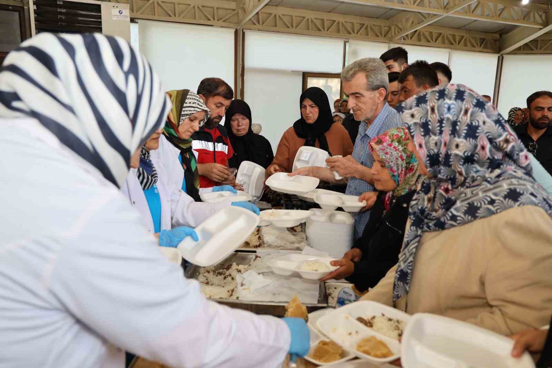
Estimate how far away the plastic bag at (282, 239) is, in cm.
198.2
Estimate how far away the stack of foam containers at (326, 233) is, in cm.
193.3
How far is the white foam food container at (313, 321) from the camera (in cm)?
121.1
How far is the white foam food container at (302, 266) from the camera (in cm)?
152.8
